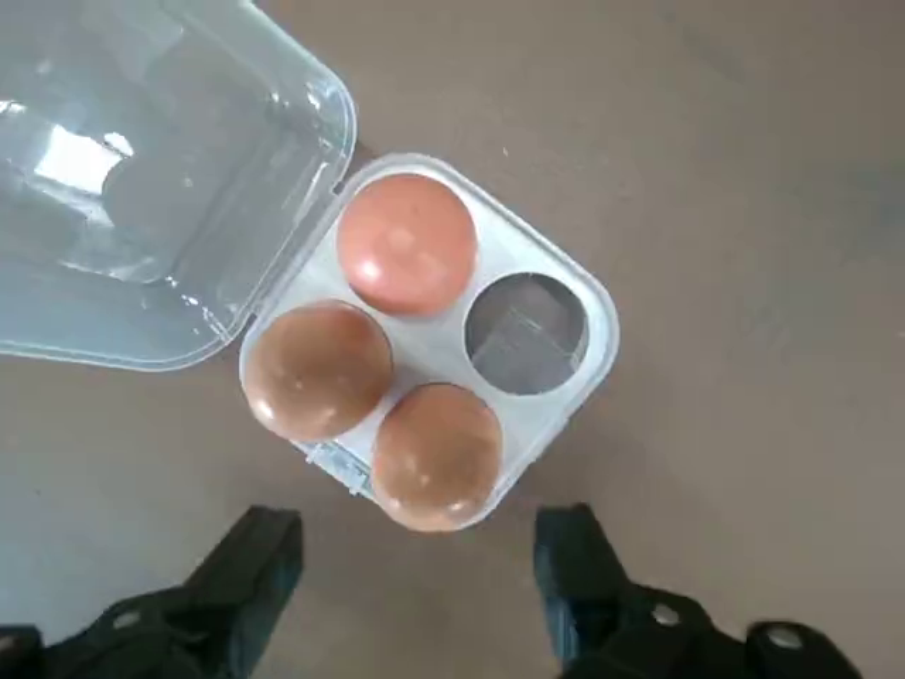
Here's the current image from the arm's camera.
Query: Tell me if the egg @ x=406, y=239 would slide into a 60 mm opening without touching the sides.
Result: yes
